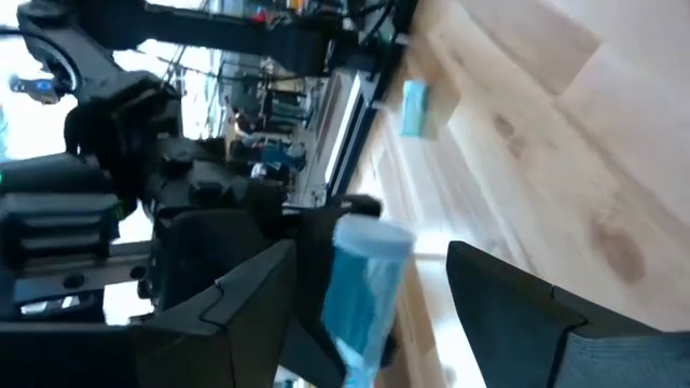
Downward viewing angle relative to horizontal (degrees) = 14
